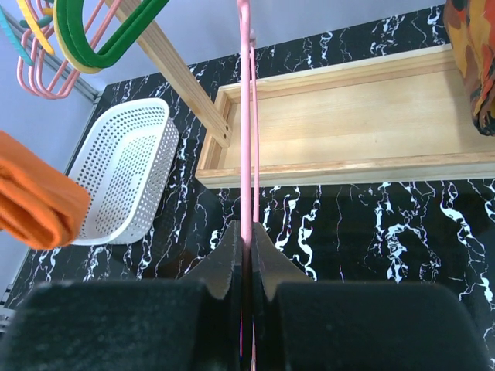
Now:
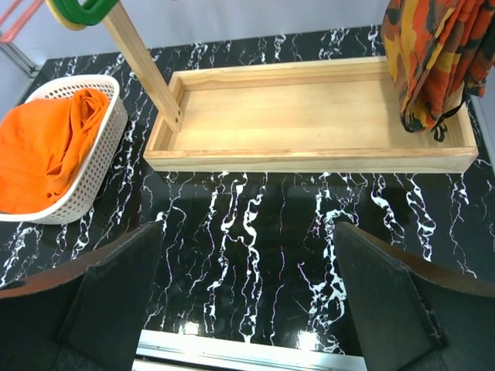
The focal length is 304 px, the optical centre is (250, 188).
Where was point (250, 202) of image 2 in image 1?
[304, 217]
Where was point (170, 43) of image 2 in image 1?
[214, 56]
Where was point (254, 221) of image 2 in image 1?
[309, 238]
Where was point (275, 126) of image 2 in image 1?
[326, 134]
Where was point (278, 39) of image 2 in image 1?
[324, 37]
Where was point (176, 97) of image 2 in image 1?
[223, 112]
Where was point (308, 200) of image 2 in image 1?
[367, 214]
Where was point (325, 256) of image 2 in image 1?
[389, 276]
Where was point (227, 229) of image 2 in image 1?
[281, 248]
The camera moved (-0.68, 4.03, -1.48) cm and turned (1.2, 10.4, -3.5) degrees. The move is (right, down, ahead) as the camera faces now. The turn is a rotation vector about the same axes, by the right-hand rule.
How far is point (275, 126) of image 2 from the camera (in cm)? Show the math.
Same point in image 1: (326, 134)
Lens distortion: small
With the camera's turn undone = (326, 134) rotated by (-1.2, -10.4, 3.5) degrees = (272, 145)
Shift in y = 145 - 126 = 19 px
Pixels from centre = 145 - 188 = -43 px
Depth = (focal length * move down - pixels from centre * move ahead) / shift = (304 * 4.03 - (-43) * (-1.48)) / 19 = (1225.12 - 63.64) / 19 = 1161.48 / 19 = 61.1 cm
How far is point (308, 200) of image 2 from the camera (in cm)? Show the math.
Same point in image 1: (367, 214)
Lens distortion: small
With the camera's turn undone = (367, 214) rotated by (-1.2, -10.4, 3.5) degrees = (306, 224)
Shift in y = 224 - 200 = 24 px
Pixels from centre = 224 - 188 = 36 px
Depth = (focal length * move down - pixels from centre * move ahead) / shift = (304 * 4.03 - 36 * (-1.48)) / 24 = (1225.12 - (-53.28)) / 24 = 1278.4 / 24 = 53.3 cm
